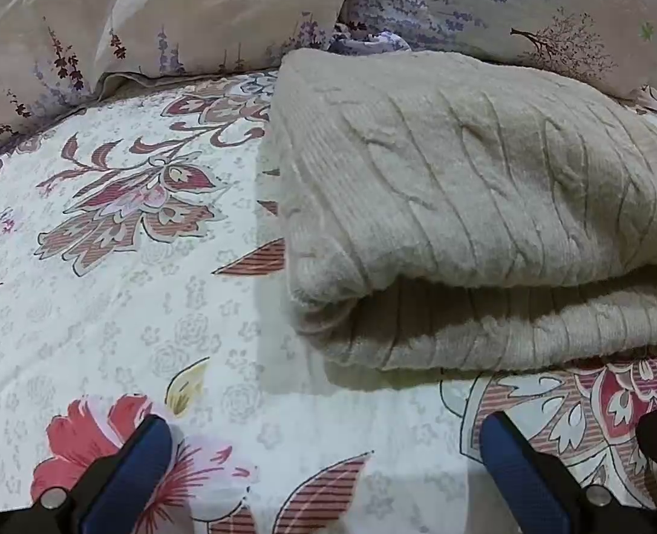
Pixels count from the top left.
- How much distance separates the camera from the surface at (326, 459)? Use cm. Just the number.
= 10.7
- How much distance separates the camera from the surface at (417, 498)? Use cm. Just the number.
= 9.9
- How much distance separates the camera from the surface at (71, 375)? Use cm. Just the number.
= 12.2
- How much distance separates the camera from the surface at (182, 487)? Use cm. Just the number.
= 10.0
- How much distance separates the camera from the surface at (480, 320)? Use cm. Just the number.
= 11.8
